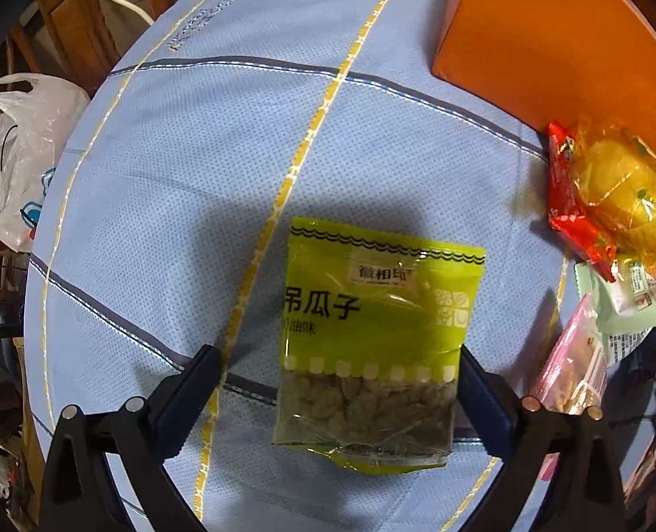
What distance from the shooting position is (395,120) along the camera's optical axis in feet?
0.384

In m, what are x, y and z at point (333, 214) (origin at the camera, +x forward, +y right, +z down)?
(0.114, 0.002, -0.022)

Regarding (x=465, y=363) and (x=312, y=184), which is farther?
(x=312, y=184)

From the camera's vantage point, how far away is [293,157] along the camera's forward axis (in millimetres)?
117

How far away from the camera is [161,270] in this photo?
0.374 feet

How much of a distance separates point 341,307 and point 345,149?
74 mm

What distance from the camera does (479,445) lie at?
0.103m

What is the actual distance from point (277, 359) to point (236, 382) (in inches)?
0.94

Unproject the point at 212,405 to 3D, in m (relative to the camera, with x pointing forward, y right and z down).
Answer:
(0.109, -0.056, 0.067)

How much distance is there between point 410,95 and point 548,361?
16.0 centimetres

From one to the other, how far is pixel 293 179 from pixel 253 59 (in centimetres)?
9.0

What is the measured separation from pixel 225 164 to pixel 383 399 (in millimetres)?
122

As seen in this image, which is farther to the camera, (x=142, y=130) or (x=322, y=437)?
(x=142, y=130)

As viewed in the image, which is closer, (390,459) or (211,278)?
(390,459)

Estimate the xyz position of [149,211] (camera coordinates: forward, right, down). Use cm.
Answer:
(11.7, -9.3, -2.9)

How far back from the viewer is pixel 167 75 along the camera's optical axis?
12.3 centimetres

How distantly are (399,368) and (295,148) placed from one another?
103 mm

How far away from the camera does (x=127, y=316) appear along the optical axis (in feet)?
0.371

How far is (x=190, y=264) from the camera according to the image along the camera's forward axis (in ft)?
0.374

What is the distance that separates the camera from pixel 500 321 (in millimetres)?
109

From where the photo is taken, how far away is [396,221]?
0.113 m
